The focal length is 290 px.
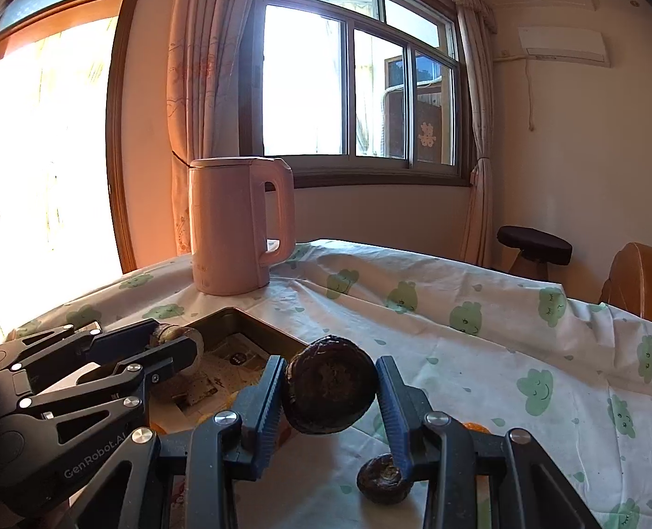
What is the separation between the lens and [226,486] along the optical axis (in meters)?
0.049

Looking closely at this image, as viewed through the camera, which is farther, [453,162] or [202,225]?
[453,162]

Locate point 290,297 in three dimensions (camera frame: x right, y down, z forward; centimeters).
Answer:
(-5.2, 4.8, 41.8)

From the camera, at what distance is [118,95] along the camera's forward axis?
0.712 meters

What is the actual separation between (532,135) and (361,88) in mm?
1517

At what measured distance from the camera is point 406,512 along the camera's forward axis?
12.7 centimetres

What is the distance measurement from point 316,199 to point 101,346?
126.8 centimetres

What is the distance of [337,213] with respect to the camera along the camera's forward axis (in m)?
1.430

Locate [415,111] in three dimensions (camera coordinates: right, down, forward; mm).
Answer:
(579, -1022, 1627)

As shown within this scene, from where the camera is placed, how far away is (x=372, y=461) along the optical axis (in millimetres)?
152

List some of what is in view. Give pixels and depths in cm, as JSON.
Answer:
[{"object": "tin", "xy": [251, 324], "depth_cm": 29.3}, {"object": "dark round wrinkled fruit", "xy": [331, 397], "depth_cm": 9.8}]

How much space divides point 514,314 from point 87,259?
130.1 centimetres

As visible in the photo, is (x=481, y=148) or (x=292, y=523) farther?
(x=481, y=148)

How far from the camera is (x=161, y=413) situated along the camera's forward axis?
7.94 inches

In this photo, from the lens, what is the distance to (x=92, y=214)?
819 millimetres

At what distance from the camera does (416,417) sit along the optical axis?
0.074 meters

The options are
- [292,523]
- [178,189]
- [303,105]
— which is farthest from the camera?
[303,105]

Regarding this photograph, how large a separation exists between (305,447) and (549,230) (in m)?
2.497
